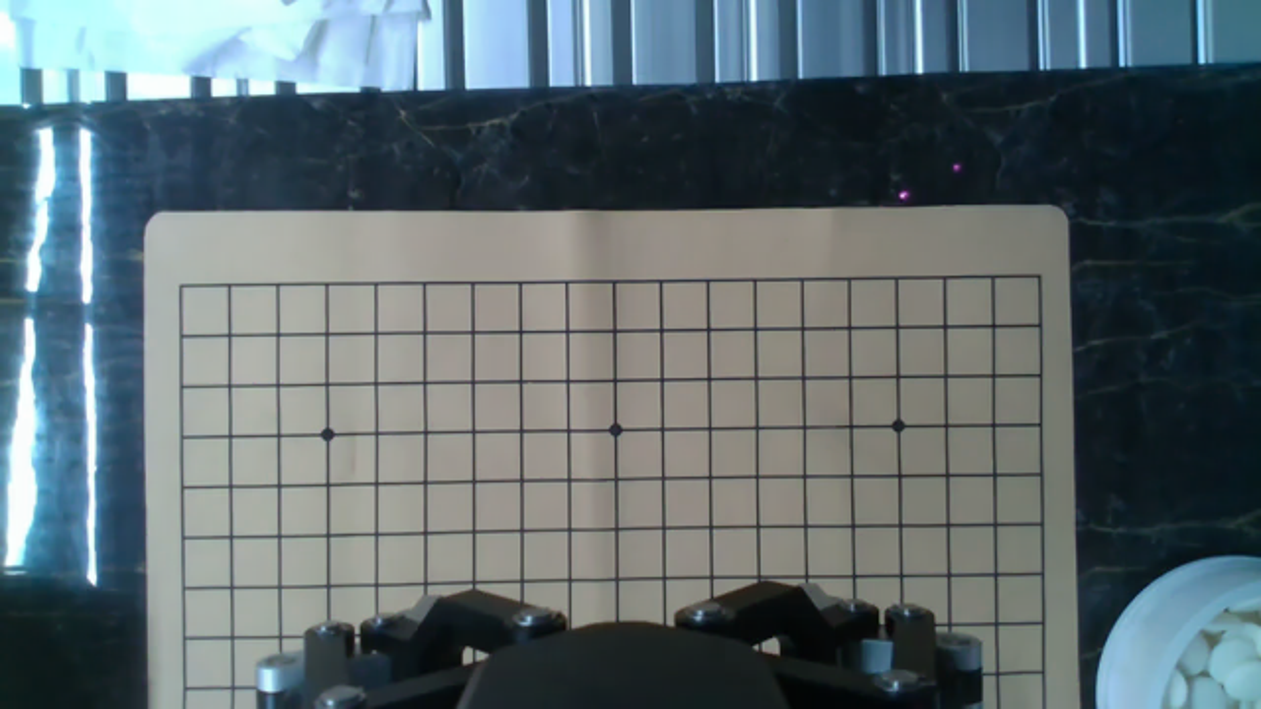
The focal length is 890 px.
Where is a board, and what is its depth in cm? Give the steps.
Position in the image: (590, 249)
Edge pixels: (148, 463), (1070, 456)
Size in the image = sqrt((1070 - 148)^2 + (463 - 456)^2) = 922 px
Physical size: about 43.8 cm
Depth = focal length * physical size / size in the image = 890 * 43.8 / 922 = 42.3 cm
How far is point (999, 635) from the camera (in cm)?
42.8
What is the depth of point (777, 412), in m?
0.426
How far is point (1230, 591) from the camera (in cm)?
38.3
